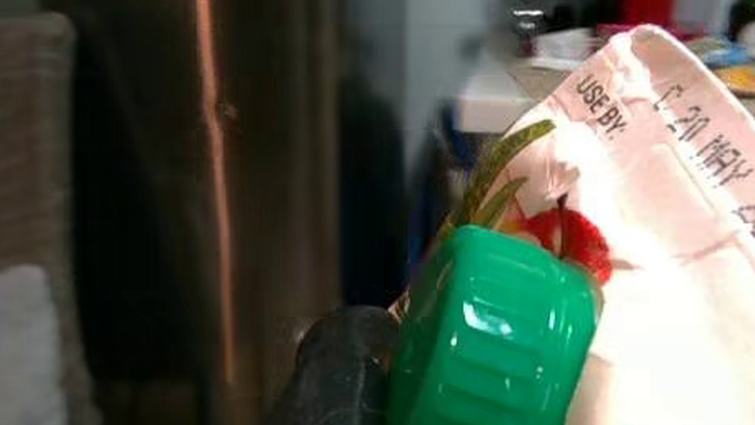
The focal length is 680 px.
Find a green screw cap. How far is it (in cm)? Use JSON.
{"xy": [487, 375], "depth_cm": 6.2}
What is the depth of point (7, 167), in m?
0.700
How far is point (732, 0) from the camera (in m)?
1.078
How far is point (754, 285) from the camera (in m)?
0.066
